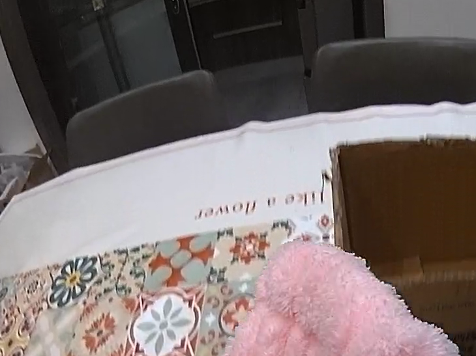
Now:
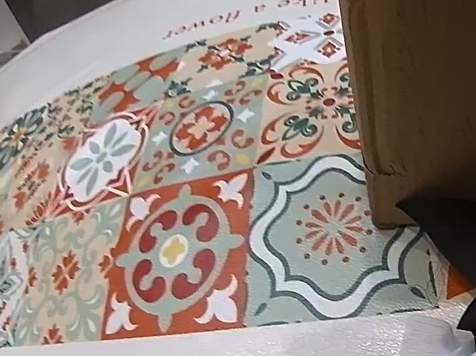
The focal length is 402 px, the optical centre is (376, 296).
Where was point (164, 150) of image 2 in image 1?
[216, 329]
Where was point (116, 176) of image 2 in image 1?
[179, 344]
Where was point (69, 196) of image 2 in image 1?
[140, 351]
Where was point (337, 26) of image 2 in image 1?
[331, 231]
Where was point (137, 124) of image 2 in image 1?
[190, 302]
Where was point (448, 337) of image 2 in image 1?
out of view
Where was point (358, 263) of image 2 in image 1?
out of view
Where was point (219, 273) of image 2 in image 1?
out of view
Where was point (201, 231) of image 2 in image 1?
out of view
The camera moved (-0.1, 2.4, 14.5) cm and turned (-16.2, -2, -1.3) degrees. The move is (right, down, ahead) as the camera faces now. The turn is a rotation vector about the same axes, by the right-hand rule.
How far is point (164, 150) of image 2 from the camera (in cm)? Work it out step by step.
Same point in image 1: (216, 329)
Lens distortion: too large to triangulate
Depth ≈ 24.2 cm
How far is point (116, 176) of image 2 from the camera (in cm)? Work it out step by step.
Same point in image 1: (179, 344)
Lens distortion: too large to triangulate
Depth ≈ 23.7 cm
